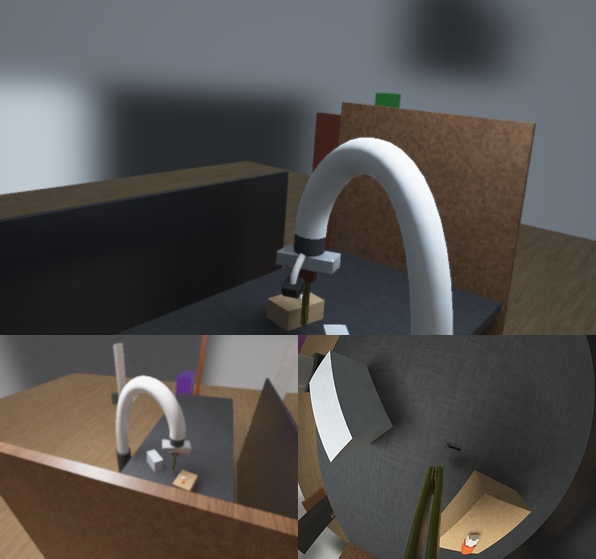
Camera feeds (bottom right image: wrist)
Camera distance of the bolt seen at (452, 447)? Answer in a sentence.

The bolt seen at (452, 447) sits about 127 mm away.

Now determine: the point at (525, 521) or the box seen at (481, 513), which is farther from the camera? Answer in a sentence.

I think the point at (525, 521).

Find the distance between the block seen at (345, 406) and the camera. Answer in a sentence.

The camera is 62 mm from the block seen at (345, 406).

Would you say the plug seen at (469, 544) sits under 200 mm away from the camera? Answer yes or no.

yes

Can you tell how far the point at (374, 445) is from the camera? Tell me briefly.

About 133 mm.

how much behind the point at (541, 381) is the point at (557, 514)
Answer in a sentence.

It's 162 mm deeper.

